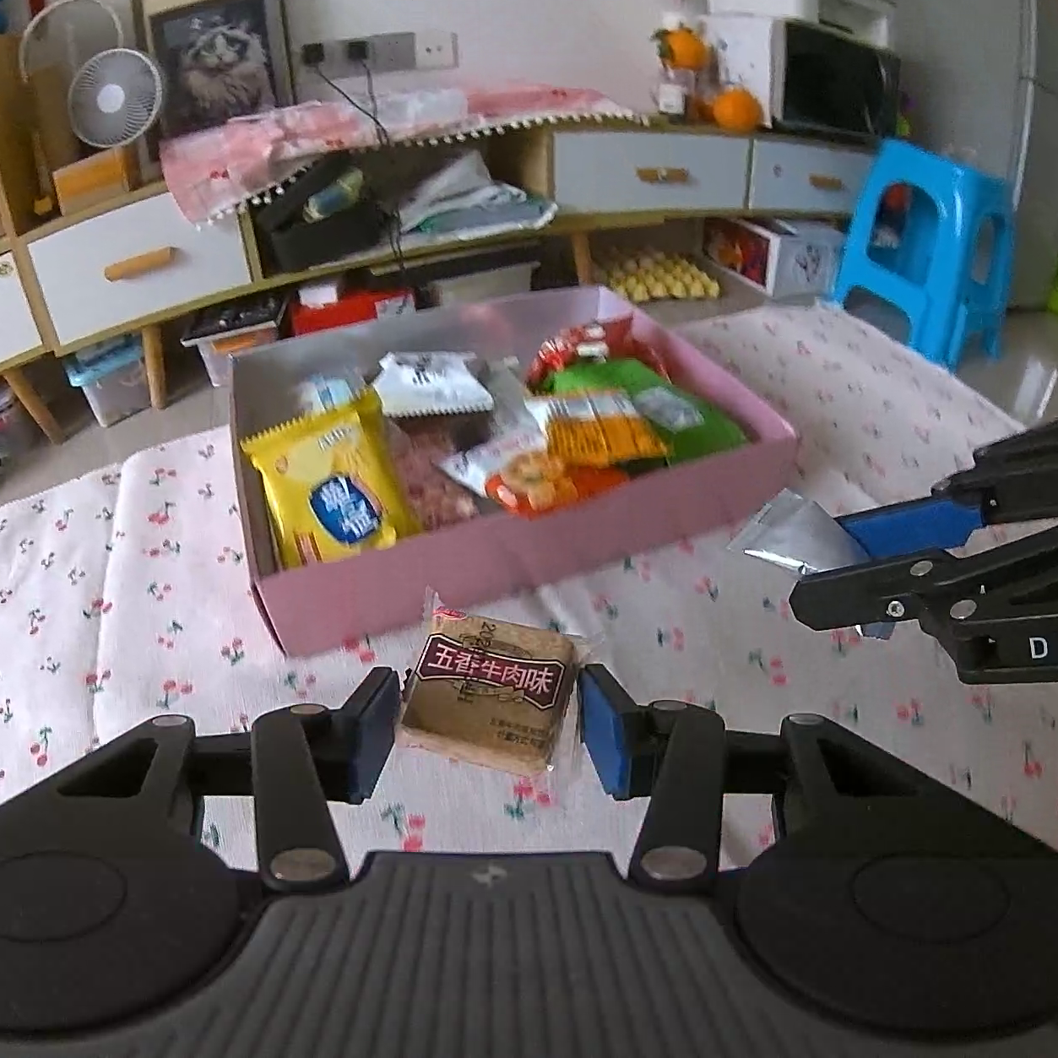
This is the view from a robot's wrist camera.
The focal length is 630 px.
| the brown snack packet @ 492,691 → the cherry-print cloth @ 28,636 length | 25.4 cm. |
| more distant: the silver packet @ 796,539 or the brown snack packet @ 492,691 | The silver packet. |
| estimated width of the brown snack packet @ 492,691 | 3.9 cm. |
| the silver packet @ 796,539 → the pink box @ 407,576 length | 13.7 cm. |
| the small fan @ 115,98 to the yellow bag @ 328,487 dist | 102.7 cm. |
